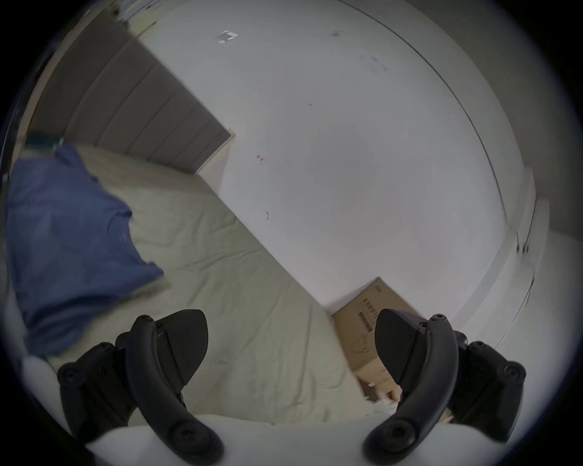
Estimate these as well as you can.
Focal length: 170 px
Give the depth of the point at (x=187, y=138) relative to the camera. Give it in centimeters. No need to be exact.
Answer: ~68 centimeters
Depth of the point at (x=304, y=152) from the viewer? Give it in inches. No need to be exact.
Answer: ~43 inches
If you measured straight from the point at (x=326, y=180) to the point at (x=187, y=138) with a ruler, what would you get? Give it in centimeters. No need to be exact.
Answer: ~88 centimeters
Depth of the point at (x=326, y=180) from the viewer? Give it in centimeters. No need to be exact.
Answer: ~112 centimeters
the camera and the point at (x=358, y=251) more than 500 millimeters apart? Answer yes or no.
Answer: Yes
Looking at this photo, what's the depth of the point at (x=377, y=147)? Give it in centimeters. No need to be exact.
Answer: ~107 centimeters
